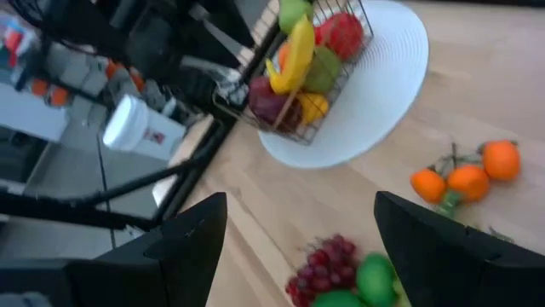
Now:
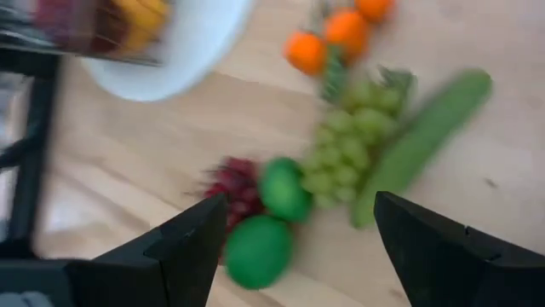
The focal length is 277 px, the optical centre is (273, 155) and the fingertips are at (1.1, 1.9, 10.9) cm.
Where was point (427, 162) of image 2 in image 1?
out of view
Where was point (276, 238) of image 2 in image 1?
out of view
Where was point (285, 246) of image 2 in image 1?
out of view
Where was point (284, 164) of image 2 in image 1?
[382, 262]
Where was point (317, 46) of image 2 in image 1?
[440, 185]
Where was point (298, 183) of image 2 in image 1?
[391, 283]
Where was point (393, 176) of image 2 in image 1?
out of view
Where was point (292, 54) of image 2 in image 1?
[416, 184]
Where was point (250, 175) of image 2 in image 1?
[351, 256]
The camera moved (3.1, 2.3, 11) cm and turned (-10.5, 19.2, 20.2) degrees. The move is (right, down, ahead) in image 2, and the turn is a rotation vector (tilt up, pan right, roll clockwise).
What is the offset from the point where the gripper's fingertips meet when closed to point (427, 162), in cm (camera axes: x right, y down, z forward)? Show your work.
Same point in image 1: out of view, so can't triangulate
Depth ≈ 22.5 cm
Right of the camera = (x − centre x) × depth / focal length = (427 − 273) × 22.5 / 277 = 12.5 cm
Down from the camera = (y − centre y) × depth / focal length = (162 − 155) × 22.5 / 277 = 0.6 cm
Offset = (right, down, depth) − fingertips = (12.5, 0.6, 22.5) − (1.1, 1.9, 10.9) = (11.4, -1.3, 11.6) cm
Would the fingertips close on that exact spot? no
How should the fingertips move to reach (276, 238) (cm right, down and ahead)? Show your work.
Same point in image 1: out of view, so can't triangulate
Depth ≈ 26.4 cm
Right of the camera = (x − centre x) × depth / focal length = (276 − 273) × 26.4 / 277 = 0.3 cm
Down from the camera = (y − centre y) × depth / focal length = (238 − 155) × 26.4 / 277 = 7.9 cm
Offset = (right, down, depth) − fingertips = (0.3, 7.9, 26.4) − (1.1, 1.9, 10.9) = (-0.8, 6.0, 15.5) cm
Would the fingertips close on that exact spot? no
